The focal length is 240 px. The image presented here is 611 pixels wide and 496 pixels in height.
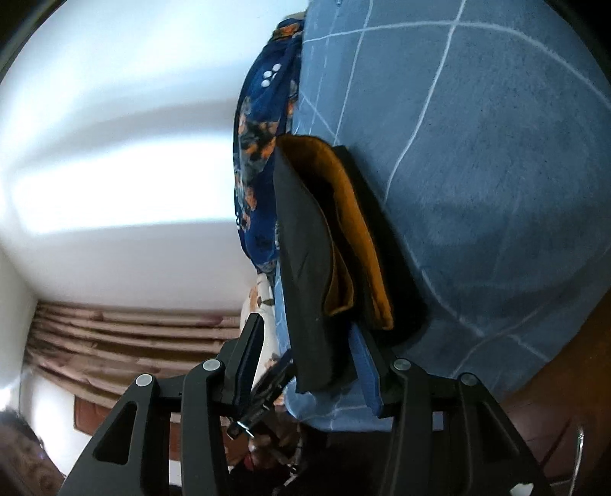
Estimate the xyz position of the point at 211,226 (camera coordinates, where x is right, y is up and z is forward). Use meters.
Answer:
(-0.390, 0.137, 0.927)

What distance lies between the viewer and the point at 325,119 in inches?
10.21

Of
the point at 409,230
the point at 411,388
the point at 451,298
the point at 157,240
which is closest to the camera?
the point at 411,388

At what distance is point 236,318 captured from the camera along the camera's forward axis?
1414mm

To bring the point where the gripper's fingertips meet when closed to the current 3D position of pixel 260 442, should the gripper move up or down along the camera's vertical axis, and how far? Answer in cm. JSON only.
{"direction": "down", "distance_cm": 27.2}

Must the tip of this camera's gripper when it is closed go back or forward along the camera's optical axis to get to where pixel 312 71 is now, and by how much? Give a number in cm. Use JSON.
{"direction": "forward", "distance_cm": 18.3}

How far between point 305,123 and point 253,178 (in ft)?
0.879

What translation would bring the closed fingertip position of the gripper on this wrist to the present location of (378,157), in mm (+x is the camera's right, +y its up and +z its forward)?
(49, 106, 16)

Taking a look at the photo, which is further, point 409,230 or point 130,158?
point 130,158

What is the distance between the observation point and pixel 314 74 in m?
0.298

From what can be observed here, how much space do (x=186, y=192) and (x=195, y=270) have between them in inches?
18.45

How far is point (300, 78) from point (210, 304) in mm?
1318

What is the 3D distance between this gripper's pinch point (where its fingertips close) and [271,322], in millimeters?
877

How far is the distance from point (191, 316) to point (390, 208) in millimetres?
1507

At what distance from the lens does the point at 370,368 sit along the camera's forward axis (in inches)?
3.08

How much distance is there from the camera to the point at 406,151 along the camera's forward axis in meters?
0.115

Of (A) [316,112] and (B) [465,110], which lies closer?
(B) [465,110]

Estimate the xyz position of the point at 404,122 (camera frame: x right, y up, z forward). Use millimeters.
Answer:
(58, 80, 112)

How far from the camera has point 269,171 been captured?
0.568 metres

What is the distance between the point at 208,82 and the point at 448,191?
28.55 inches

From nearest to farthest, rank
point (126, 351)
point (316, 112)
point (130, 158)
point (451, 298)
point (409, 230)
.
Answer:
point (451, 298) < point (409, 230) < point (316, 112) < point (130, 158) < point (126, 351)

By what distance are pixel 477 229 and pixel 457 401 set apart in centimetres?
6.4

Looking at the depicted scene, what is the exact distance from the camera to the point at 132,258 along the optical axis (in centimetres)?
97.5

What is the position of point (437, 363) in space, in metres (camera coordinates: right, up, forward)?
(0.067, -0.053, 0.097)

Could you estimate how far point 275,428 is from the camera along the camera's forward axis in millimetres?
313

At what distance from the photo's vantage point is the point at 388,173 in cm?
13.5

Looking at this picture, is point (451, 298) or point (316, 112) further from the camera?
point (316, 112)
